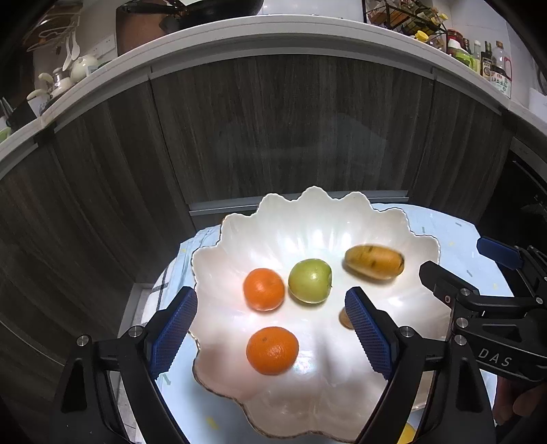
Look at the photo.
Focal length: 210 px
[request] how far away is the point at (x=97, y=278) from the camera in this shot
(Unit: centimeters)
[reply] 51.8
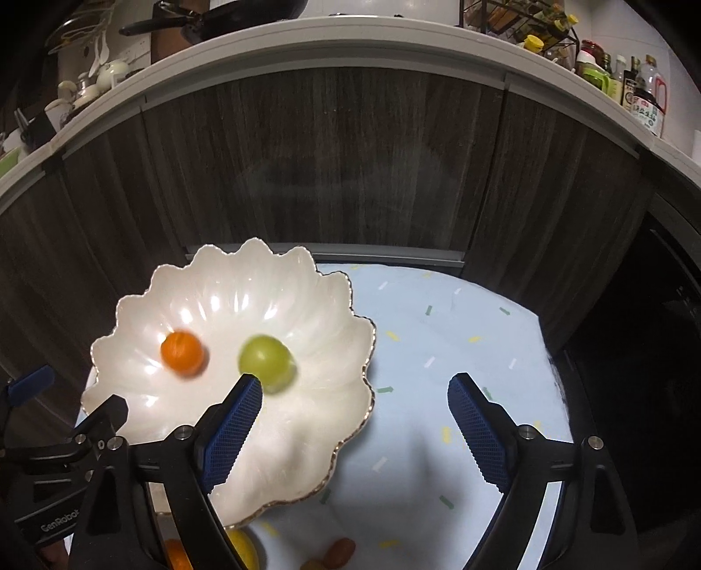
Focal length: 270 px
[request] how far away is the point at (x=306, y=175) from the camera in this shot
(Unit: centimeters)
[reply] 38.8
